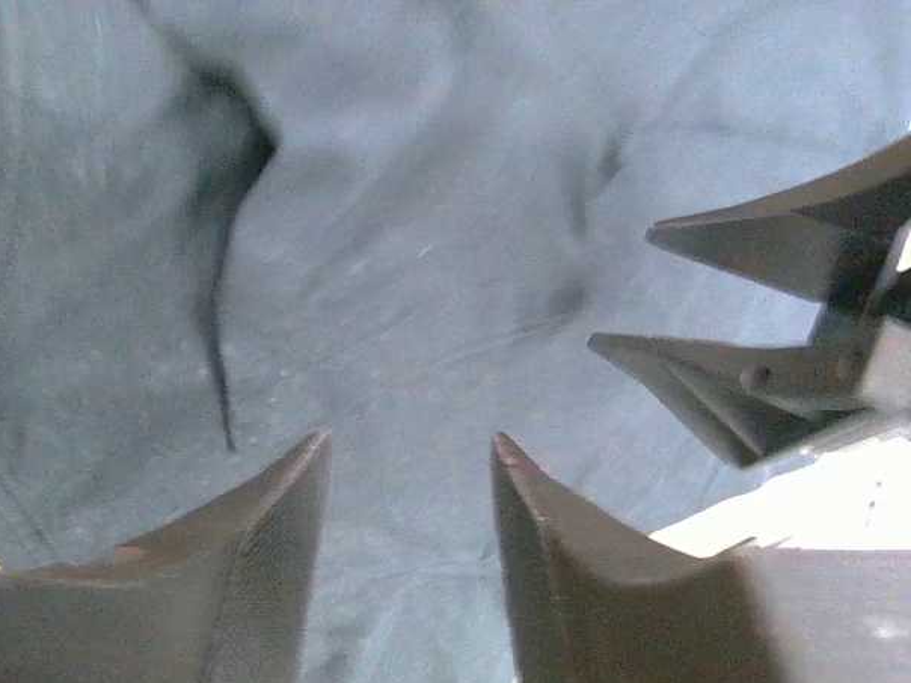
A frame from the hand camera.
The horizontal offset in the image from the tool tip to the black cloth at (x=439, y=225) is 0.9 cm to the right.
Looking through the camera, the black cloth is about 23.6 cm away.
